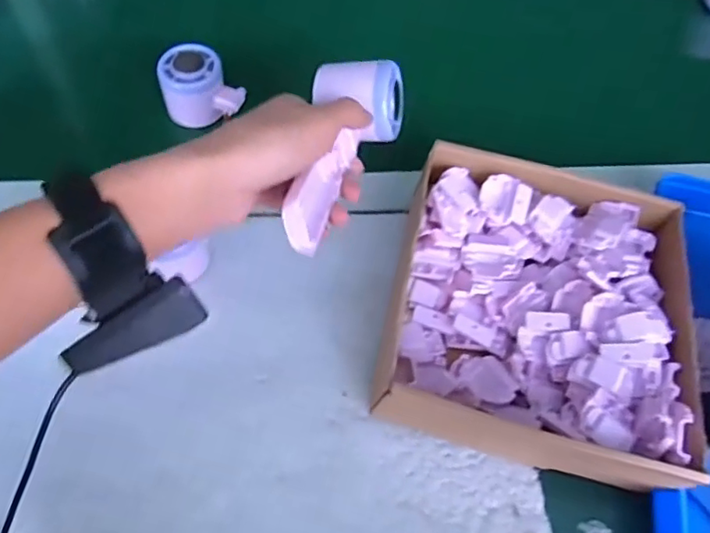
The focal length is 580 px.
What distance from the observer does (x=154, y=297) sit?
11.39 inches

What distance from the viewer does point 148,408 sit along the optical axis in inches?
14.83

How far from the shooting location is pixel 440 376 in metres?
0.386

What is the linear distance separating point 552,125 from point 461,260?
0.515 meters

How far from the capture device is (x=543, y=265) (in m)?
0.443

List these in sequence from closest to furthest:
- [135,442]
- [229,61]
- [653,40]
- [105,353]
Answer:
[105,353] → [135,442] → [653,40] → [229,61]

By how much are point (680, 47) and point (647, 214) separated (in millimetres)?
419

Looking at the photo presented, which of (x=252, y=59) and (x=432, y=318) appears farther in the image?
(x=252, y=59)

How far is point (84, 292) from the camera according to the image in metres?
0.267

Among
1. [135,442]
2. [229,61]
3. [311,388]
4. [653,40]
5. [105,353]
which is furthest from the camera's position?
[229,61]

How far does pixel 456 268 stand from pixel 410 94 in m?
0.564

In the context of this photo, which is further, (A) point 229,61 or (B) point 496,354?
(A) point 229,61

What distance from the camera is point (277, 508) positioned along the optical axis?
38.4 centimetres

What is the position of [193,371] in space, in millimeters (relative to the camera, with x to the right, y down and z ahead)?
(-111, 71, 390)

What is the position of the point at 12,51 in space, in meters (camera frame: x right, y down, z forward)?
(-0.448, -0.281, 0.713)

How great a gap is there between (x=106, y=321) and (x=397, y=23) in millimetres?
753

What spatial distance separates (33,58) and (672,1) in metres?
0.889

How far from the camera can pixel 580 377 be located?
15.47 inches

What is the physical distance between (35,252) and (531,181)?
13.85 inches

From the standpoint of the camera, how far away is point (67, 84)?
862 millimetres

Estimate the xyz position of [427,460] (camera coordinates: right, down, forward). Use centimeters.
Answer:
(4.8, 13.0, 40.0)

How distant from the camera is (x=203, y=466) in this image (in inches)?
15.05

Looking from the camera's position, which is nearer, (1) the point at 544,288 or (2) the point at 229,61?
(1) the point at 544,288
